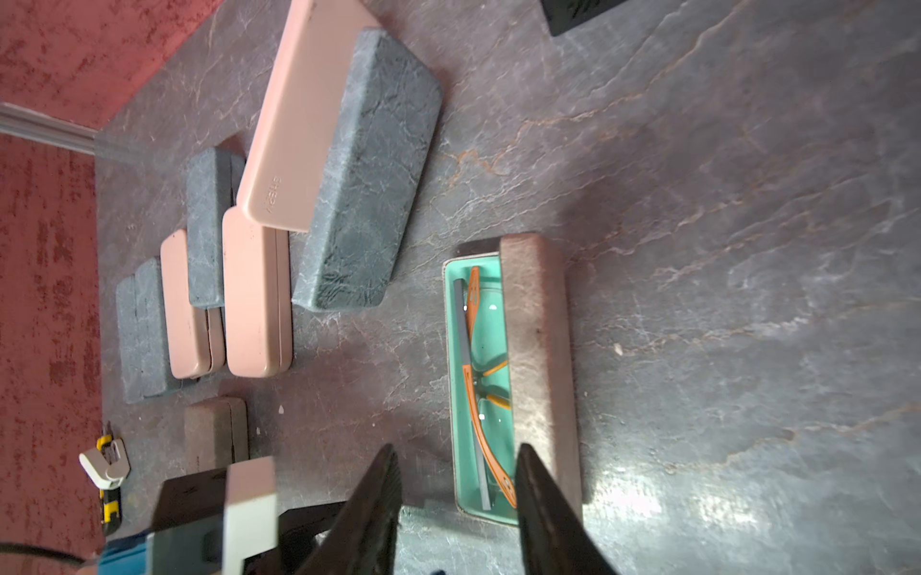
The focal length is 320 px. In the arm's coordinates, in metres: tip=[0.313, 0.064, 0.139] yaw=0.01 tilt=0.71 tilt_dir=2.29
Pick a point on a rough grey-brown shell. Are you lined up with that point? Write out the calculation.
Rough grey-brown shell: pixel (538, 348)
Where the gripper would land if lowered vertically: (533, 397)
Offset right in the picture ≈ 0.003 m
Offset up in the picture ≈ 0.023 m
Picture right, in the arm's axes = (cos(yaw), sin(yaw)) = (cos(0.01), sin(0.01)) = (1.000, 0.010)
Picture up, in the arm's axes = (-sin(yaw), cos(yaw)) = (-0.010, 1.000)
Move = offset right × picture right + offset up × picture up = 0.003 × (1.000, 0.010) + 0.023 × (-0.010, 1.000) = (0.003, 0.023) m
New position = tip + move = (0.313, 0.064) + (0.003, 0.023) = (0.316, 0.087) m
Distance to move = √(0.003² + 0.023²) = 0.023 m
Lined up (within 0.02 m)? 0.023 ≥ 0.02, so no
